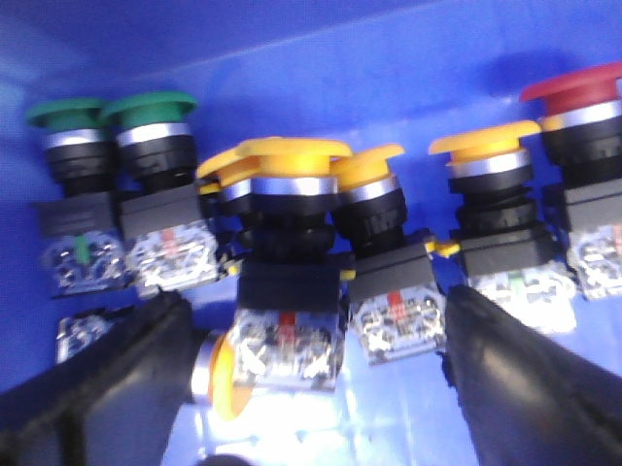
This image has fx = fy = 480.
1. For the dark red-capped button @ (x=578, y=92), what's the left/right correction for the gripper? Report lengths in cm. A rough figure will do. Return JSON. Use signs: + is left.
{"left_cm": -9}
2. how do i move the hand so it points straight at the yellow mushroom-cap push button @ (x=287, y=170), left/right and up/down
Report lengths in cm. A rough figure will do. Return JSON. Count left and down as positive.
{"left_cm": 1, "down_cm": -3}
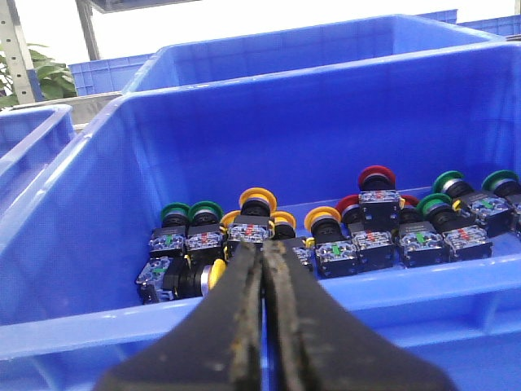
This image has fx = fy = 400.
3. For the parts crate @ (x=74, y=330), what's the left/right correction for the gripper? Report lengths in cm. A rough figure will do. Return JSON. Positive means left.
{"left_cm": 7}
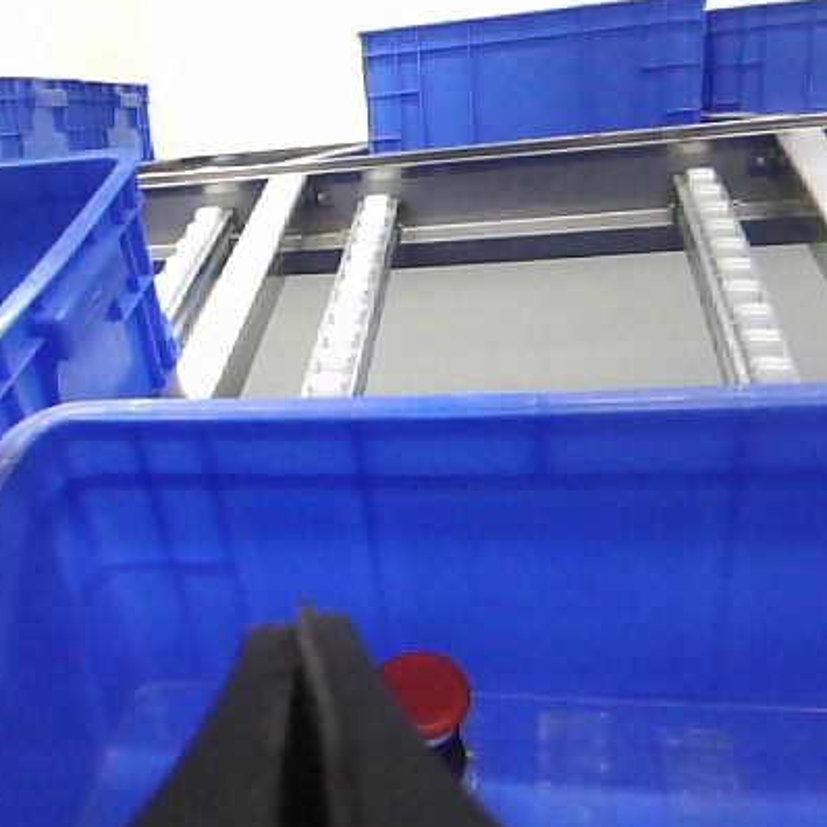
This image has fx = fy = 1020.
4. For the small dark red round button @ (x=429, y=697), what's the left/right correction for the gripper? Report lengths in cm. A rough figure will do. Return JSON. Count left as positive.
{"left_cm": -5}
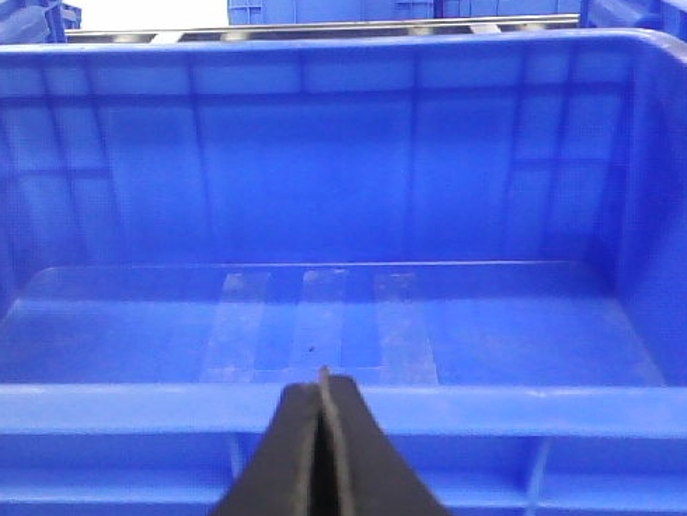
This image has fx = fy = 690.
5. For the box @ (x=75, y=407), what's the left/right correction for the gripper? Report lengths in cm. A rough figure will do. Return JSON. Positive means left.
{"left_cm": 5}
